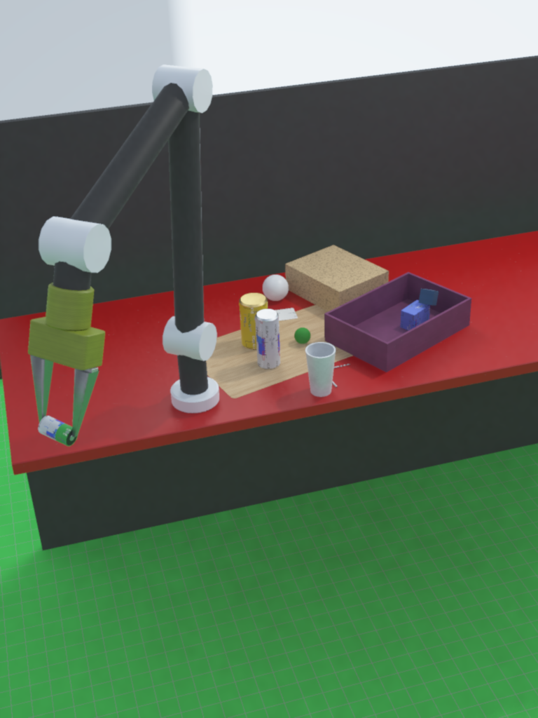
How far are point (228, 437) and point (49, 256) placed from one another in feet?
5.120

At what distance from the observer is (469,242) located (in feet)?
9.228

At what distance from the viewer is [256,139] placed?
262.7 centimetres

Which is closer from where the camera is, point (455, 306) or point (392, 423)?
point (455, 306)

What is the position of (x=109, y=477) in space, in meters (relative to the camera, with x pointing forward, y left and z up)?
(3.046, 0.490, -0.365)

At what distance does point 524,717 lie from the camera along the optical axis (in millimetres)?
2519

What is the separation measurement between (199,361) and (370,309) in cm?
54.4

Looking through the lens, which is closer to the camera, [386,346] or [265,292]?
[386,346]

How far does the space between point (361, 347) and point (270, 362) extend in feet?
0.697

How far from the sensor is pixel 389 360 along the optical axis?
7.359 ft

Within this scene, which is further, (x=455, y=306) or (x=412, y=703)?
(x=412, y=703)

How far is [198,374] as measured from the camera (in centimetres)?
211.6

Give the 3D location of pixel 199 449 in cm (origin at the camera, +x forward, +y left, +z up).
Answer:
(308.7, 21.7, -28.1)

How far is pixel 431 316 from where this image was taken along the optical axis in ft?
8.057

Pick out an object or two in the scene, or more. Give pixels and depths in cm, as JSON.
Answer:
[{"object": "can", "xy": [267, 339], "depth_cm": 223.3}, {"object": "ball", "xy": [275, 287], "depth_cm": 251.8}]

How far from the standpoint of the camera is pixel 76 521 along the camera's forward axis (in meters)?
3.094

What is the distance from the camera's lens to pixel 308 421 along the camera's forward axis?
3154 millimetres

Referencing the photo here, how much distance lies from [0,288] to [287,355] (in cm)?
83.7
